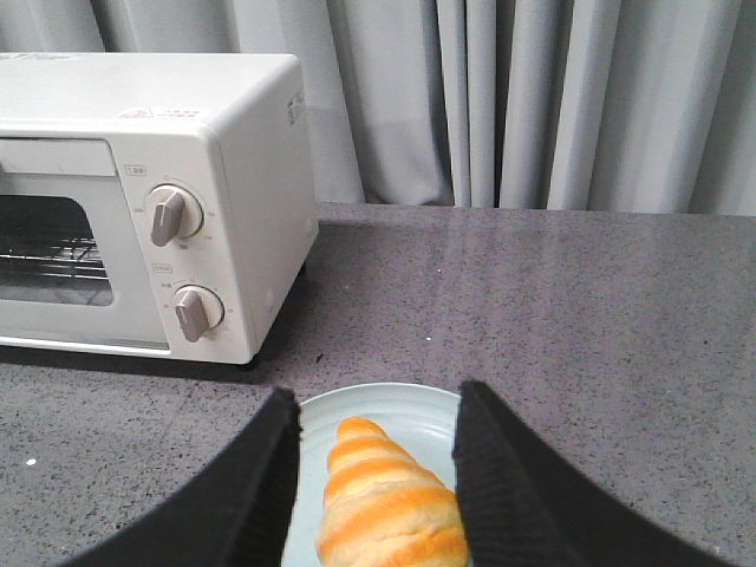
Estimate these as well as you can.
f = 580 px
- In the wrist camera image, what side-to-side and up-down translation aligns the tool tip with the bread at (x=390, y=514) in m?
- You'd go 0.005 m right and 0.149 m down.
- Does aligning the hand with the plate at (x=416, y=414) involve moving right? Reply YES or NO.
- YES.
- remaining end effector advance to the plate at (x=416, y=414) in m?
- 0.241 m forward.
